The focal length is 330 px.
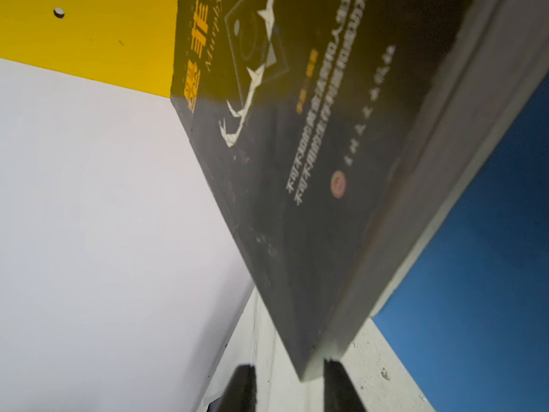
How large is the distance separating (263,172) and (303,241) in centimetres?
3.0

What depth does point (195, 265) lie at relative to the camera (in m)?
0.520

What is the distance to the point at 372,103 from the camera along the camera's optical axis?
0.227 ft

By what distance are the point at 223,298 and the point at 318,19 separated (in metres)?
0.568

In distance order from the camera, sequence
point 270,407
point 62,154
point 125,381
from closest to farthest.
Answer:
point 62,154 → point 270,407 → point 125,381

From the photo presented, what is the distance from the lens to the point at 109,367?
59.6cm

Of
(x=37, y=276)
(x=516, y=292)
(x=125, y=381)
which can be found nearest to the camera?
(x=516, y=292)

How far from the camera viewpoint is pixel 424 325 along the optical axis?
127mm

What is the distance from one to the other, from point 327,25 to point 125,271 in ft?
1.525

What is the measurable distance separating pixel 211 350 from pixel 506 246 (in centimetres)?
68.6

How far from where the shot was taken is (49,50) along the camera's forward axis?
21.7 centimetres

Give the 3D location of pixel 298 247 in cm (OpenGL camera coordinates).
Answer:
(0.8, -1.2, -10.0)

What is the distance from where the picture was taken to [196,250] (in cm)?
50.1

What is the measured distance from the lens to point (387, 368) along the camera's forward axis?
1.036 feet

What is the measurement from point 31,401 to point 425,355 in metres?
0.677

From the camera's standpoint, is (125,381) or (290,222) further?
(125,381)

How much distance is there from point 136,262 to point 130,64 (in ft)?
0.974

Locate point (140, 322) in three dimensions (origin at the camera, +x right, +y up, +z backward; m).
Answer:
(-0.215, -0.175, -0.554)

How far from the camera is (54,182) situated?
1.159 ft

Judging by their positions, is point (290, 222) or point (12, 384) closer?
point (290, 222)

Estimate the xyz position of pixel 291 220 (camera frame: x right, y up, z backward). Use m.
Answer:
(0.006, -0.004, -0.103)

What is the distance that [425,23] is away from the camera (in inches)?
2.21

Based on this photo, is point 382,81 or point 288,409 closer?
point 382,81
